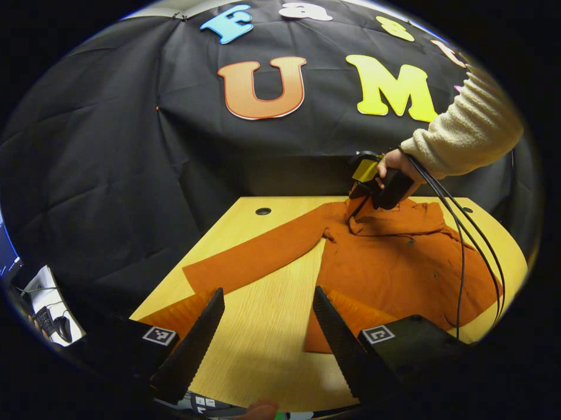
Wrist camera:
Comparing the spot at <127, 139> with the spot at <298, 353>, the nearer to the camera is the spot at <298, 353>.
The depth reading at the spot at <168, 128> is 55.2 cm.
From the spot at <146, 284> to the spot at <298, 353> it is 73.1 cm.
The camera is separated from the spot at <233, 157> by 63.3 cm.
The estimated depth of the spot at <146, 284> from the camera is 58.2 cm.
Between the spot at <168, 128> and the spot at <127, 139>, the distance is 16.8 cm.
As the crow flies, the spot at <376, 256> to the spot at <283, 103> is 56.1 cm.
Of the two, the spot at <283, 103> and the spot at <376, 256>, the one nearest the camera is the spot at <376, 256>.
